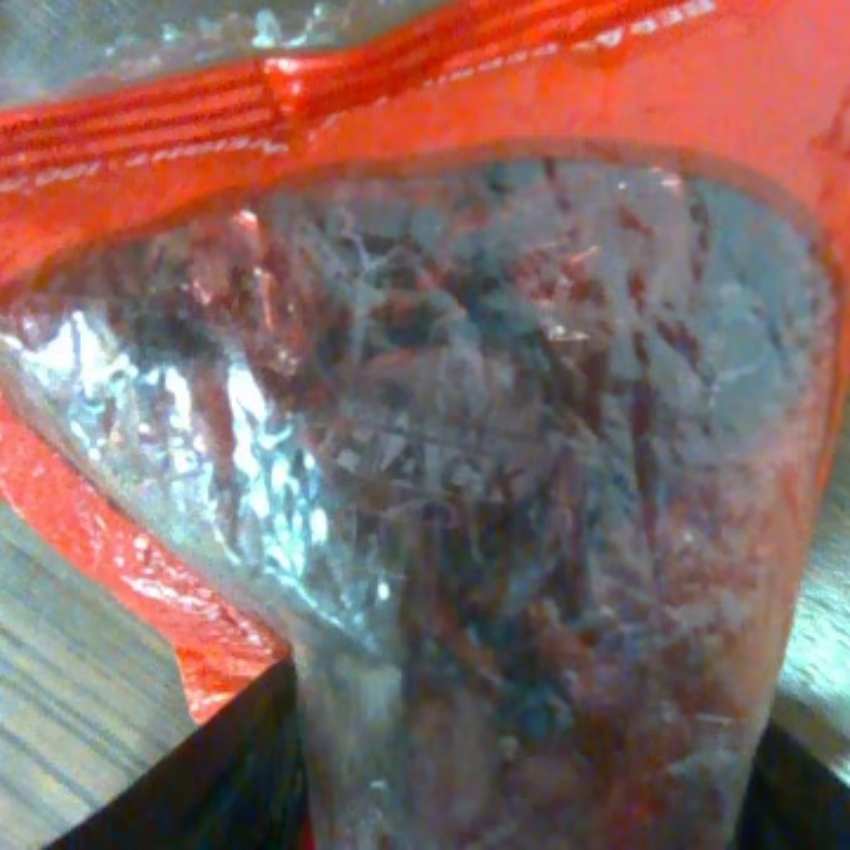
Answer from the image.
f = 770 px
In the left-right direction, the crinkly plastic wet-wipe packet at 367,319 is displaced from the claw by 11 millimeters to the left.
